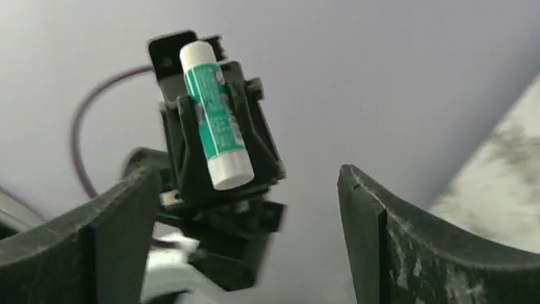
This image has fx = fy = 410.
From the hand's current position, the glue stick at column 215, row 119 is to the left.
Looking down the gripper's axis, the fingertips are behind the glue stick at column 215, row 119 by 4.0 cm.
